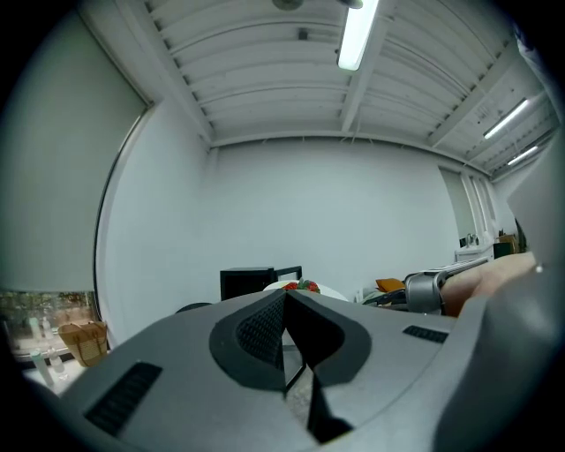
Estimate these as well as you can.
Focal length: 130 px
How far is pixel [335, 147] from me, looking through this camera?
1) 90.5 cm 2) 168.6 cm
2)

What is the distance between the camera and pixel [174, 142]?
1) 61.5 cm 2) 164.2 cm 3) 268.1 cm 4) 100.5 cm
4)

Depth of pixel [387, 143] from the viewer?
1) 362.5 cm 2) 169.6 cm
2)

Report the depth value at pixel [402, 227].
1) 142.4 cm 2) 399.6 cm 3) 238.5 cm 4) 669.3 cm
1)

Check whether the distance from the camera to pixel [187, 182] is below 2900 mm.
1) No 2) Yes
2)

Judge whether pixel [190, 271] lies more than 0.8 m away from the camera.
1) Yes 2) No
1)

